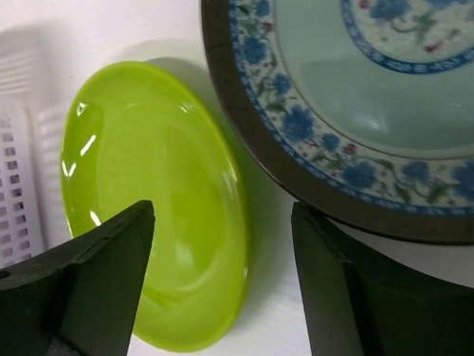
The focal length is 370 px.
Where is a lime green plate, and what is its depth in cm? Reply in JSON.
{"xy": [143, 141], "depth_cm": 19.9}
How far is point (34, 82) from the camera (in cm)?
27.3
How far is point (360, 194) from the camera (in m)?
0.127
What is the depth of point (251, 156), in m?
0.148
